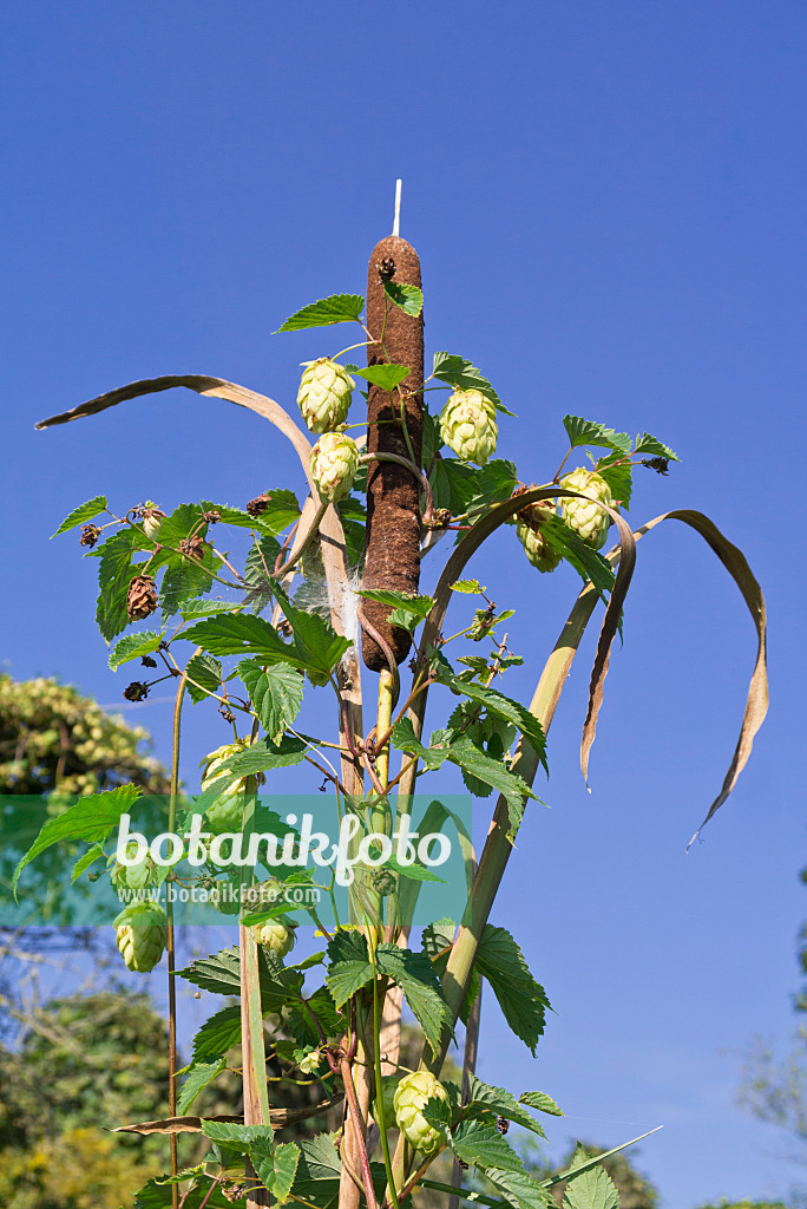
Q: Estimate the brown cattail spike's real width, not how big it looks in the image.
[a] 4.6 cm
[b] 1.1 cm
[c] 9.6 cm
[d] 2.2 cm
A: [d]
Q: What's the range from the camera to the brown cattail spike?
[a] 56.1 cm
[b] 29.1 cm
A: [a]
Q: Work out how long the serrated leaf at <83, 822> is.
[a] 4.0 cm
[b] 6.6 cm
A: [b]
Q: What's the real length of the green leaf at <269, 642>, longest dimension?
[a] 3.0 cm
[b] 1.5 cm
[c] 6.2 cm
A: [c]
Q: Guess the length of the hop cone at <230, 792>.
[a] 2.1 cm
[b] 6.3 cm
[c] 3.7 cm
[d] 1.3 cm
A: [c]
